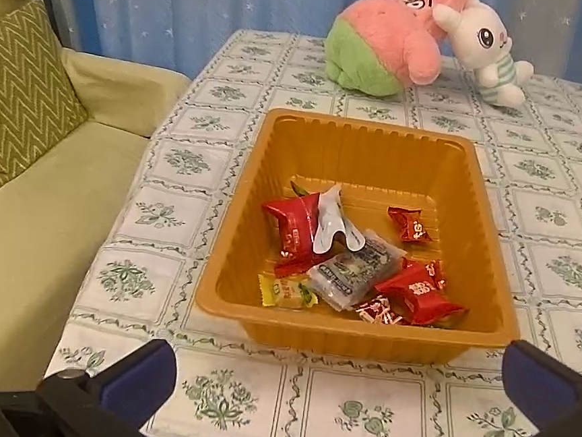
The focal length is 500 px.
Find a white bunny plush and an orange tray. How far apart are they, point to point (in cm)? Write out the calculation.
White bunny plush: at (475, 31), depth ≈ 65.9 cm
Orange tray: at (386, 165), depth ≈ 52.0 cm
Offset across the image ≈ 25.5 cm
Depth offset = 65.9 − 52.0 = 13.9 cm
Total distance = √(offset across the image² + depth offset²) = √(25.5² + 13.9²) = 29.0 cm
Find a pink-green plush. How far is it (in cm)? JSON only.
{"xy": [382, 43], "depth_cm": 63.4}
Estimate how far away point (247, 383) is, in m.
0.337
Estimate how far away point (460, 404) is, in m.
0.342
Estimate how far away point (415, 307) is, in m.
0.373
